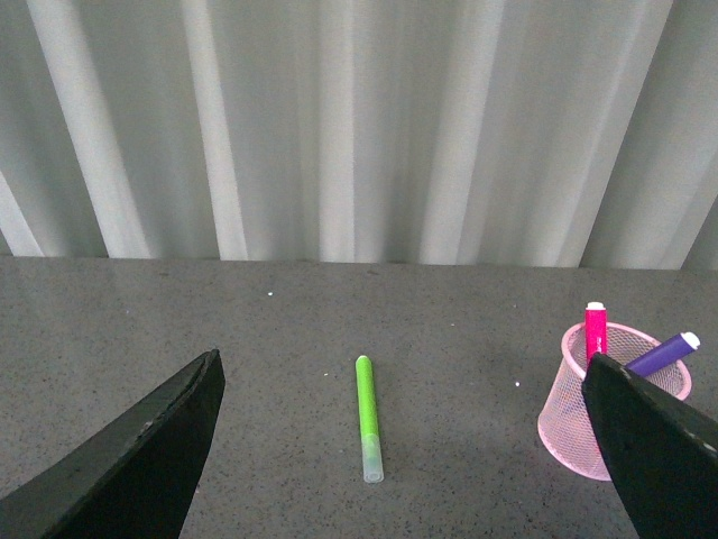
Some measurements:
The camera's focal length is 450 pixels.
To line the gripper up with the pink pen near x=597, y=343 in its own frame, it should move 16 centimeters right and 13 centimeters down.
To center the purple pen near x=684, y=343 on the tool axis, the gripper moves 22 centimeters right and 13 centimeters down.
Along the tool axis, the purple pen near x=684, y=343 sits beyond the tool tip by 17 centimeters.
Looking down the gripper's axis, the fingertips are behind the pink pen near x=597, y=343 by 18 centimeters.
